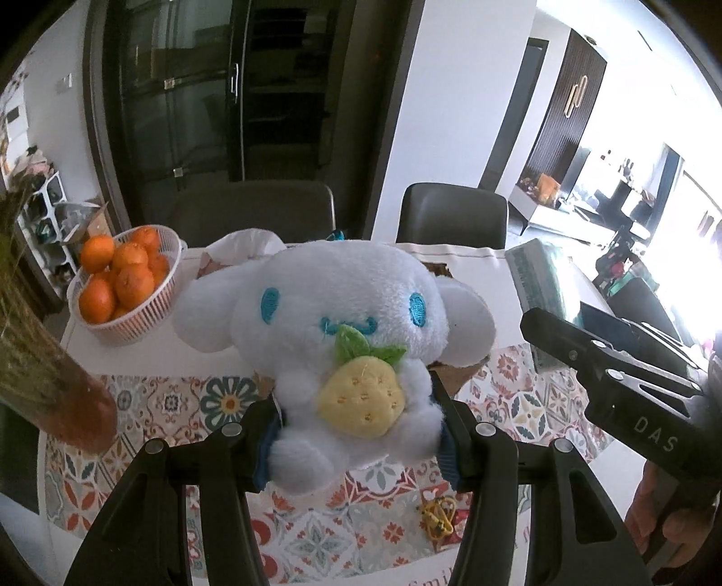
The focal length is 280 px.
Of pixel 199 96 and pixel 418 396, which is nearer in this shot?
pixel 418 396

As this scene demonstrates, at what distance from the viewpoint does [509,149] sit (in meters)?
2.285

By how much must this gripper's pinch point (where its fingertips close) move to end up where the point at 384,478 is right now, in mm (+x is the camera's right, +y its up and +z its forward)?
(34, -185, 174)

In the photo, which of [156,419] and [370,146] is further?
[370,146]

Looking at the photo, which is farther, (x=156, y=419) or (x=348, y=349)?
(x=156, y=419)

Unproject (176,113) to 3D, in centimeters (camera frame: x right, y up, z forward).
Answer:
(-88.1, 93.7, 87.7)

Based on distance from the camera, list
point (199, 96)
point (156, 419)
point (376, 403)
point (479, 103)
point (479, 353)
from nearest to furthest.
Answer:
point (376, 403)
point (479, 353)
point (156, 419)
point (199, 96)
point (479, 103)

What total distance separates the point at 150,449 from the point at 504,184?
323.2 centimetres

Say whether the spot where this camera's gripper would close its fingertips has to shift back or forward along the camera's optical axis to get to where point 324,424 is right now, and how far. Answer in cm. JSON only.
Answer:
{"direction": "back", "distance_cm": 5.0}

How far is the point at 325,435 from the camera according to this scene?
0.261 feet

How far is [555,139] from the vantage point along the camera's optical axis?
1.867m

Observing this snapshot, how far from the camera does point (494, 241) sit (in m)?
0.740

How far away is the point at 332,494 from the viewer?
11.12 inches

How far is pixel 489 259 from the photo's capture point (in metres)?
0.649

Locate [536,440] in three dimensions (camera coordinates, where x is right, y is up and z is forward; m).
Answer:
(0.299, -0.224, 0.354)

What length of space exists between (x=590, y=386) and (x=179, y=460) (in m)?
0.150

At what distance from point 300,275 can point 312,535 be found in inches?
12.79

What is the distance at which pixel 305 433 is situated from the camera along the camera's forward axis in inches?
3.13

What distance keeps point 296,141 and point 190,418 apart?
1.470 meters

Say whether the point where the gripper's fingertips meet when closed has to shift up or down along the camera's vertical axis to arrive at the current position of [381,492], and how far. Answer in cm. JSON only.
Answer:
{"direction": "down", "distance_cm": 19.9}

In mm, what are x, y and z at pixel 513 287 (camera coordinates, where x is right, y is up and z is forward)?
(376, 45, 595)

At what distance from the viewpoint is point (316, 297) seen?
83 mm

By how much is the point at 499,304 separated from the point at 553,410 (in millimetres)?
255

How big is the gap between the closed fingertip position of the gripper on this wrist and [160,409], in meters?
0.348

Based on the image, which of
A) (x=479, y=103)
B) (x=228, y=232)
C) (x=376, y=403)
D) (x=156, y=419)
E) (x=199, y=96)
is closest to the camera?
(x=376, y=403)

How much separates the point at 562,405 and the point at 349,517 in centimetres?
43.2

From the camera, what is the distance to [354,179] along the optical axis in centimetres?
153.6
